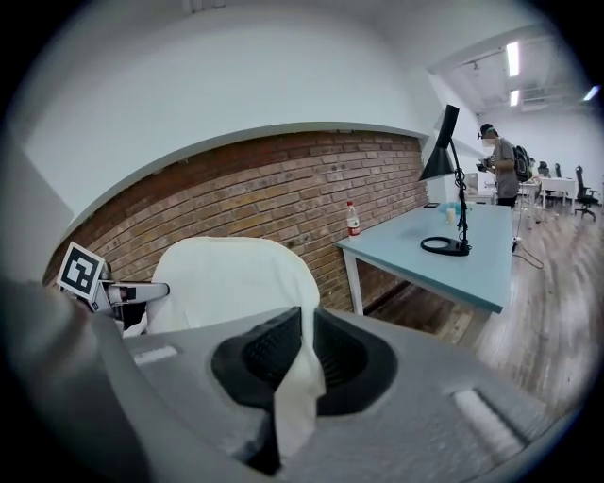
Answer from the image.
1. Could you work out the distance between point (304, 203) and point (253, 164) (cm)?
about 34.0 centimeters
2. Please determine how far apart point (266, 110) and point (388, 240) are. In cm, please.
about 87.7 centimeters
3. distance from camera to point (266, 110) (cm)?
about 51.2 centimeters
